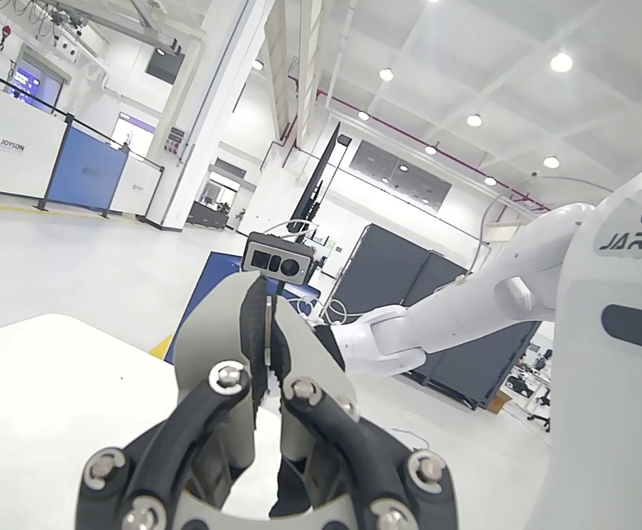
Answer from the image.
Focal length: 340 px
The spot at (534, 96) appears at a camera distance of 5.14 metres.
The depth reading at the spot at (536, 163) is 6.50 metres.
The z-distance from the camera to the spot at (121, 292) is 2.48 metres.
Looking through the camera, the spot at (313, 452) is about 0.08 metres away.
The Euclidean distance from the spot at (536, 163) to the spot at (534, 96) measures 1.69 metres.
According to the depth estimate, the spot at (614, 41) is 3.84 metres from the camera.
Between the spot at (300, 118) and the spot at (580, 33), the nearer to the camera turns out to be the spot at (580, 33).
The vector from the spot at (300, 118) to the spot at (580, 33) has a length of 4.64 metres.
